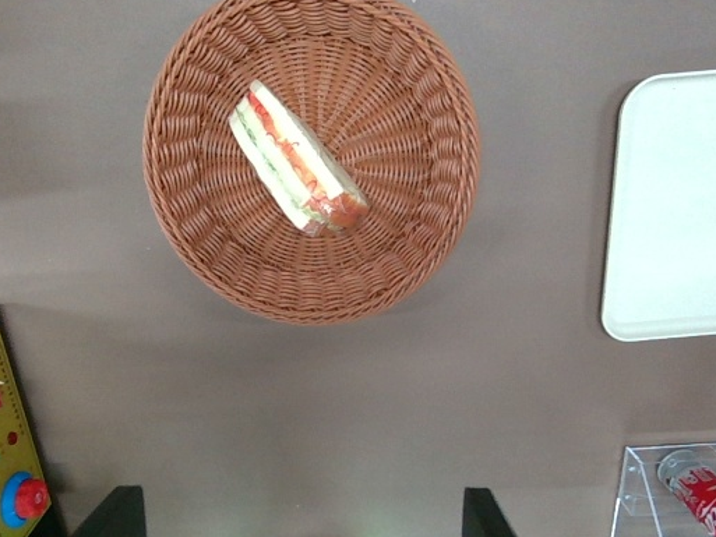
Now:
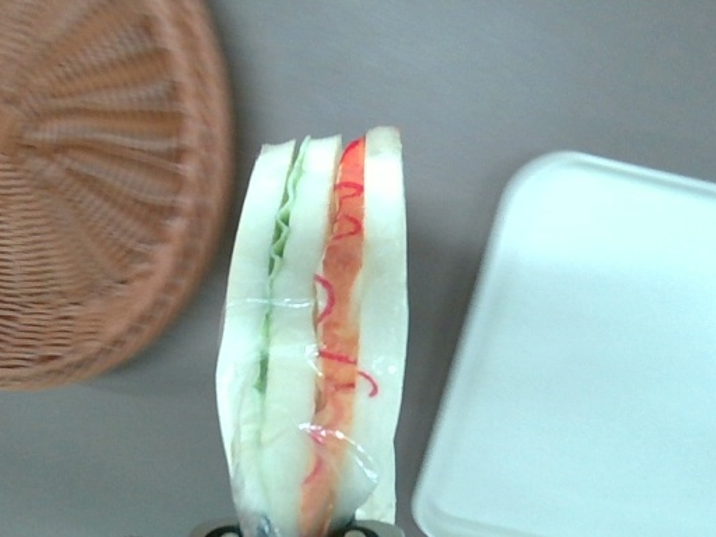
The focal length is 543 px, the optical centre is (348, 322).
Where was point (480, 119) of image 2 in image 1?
[596, 72]
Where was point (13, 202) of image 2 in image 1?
hidden
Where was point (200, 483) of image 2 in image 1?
[461, 355]
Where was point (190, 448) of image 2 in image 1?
[452, 333]
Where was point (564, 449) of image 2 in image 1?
[687, 256]
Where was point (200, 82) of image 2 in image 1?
[463, 99]
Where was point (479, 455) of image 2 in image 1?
[635, 277]
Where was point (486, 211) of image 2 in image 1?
[610, 125]
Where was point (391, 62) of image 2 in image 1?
[538, 55]
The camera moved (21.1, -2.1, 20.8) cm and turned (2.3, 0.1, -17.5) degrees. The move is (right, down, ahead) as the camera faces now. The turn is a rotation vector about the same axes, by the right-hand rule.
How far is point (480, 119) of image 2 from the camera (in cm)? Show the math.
Same point in image 1: (596, 72)
Lens distortion: small
With the camera's turn undone = (596, 72) rotated by (-2.3, -0.1, 17.5) degrees = (651, 182)
Disparity in x = 651 − 480 = 171 px
Pixels from centre = 651 − 348 = 303 px
Depth = (focal length × move right − pixels from centre × move ahead) / disparity = (543 × 21.1 − 303 × 20.8) / 171 = (11457.3 − 6302.4) / 171 = 5154.9 / 171 = 30.1 cm
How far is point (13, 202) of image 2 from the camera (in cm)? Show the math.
Same point in image 1: hidden, so can't triangulate
Depth ≈ 32.1 cm
